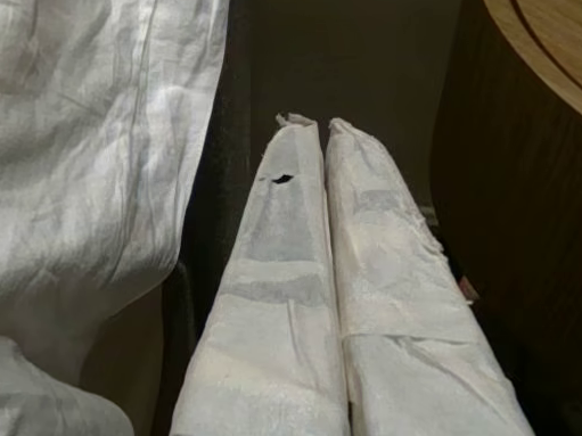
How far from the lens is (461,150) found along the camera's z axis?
1.423 ft

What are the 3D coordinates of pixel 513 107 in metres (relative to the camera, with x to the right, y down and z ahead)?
(0.108, -0.054, 0.365)

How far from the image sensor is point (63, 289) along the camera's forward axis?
0.262 metres

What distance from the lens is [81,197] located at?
28.1 centimetres

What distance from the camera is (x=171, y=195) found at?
334 mm

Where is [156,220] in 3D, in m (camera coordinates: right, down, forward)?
(-0.058, 0.001, 0.319)

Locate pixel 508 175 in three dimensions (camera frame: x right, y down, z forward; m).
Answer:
(0.112, -0.022, 0.389)

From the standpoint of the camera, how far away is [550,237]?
37.3 centimetres

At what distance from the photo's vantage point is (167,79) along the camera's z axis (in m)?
0.347

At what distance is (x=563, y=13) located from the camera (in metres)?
0.377

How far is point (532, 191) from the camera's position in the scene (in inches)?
14.70

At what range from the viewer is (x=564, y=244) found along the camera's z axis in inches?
14.38
